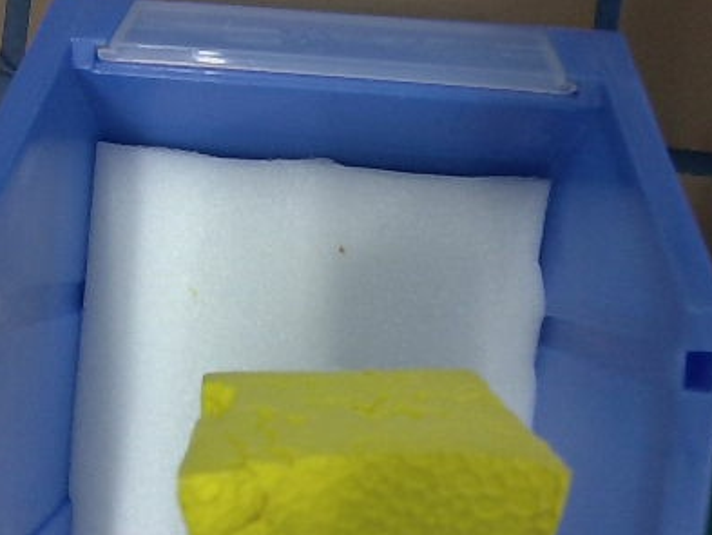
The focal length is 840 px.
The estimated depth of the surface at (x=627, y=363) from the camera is 25cm.
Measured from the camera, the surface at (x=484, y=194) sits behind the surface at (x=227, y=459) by 19cm.
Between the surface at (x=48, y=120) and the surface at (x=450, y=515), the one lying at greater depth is the surface at (x=48, y=120).
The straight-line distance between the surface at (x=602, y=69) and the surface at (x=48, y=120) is 18cm.
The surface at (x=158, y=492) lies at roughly 31cm from the camera.
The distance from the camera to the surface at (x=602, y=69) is 29cm.
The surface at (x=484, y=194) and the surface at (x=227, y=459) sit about 21cm from each other.
